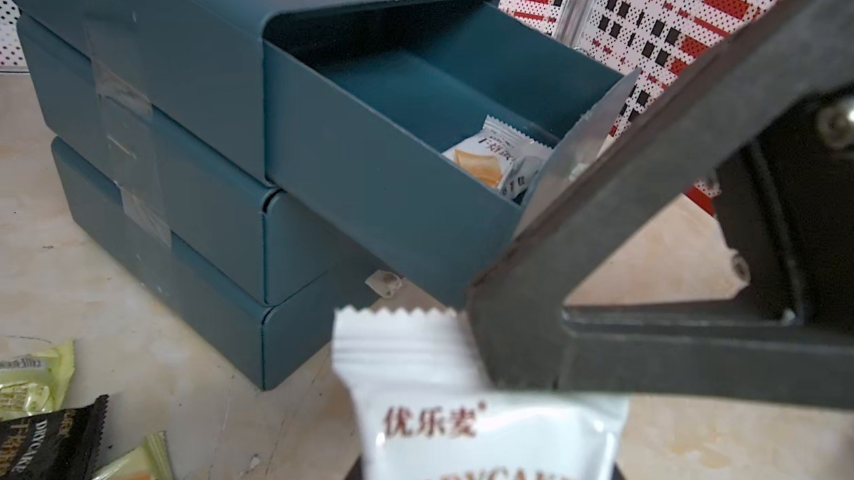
The packet located at (485, 447) is the target; the vertical direction the open top drawer located at (371, 179) needs to travel in the image is down.
In the image, the sideways direction away from the open top drawer located at (371, 179) for the gripper is right.
Compared with the packet located at (485, 447), the open top drawer located at (371, 179) is, in distance from the camera, farther.
